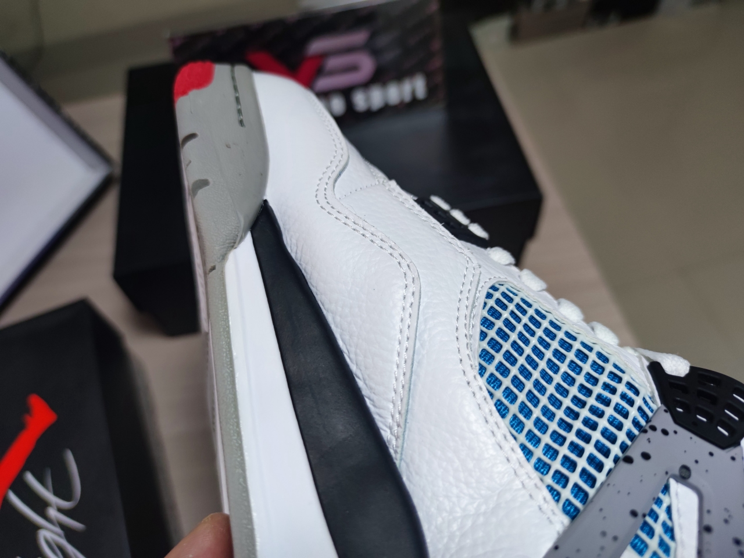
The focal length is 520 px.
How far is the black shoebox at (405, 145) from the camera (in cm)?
52.1
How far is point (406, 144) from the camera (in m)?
0.463
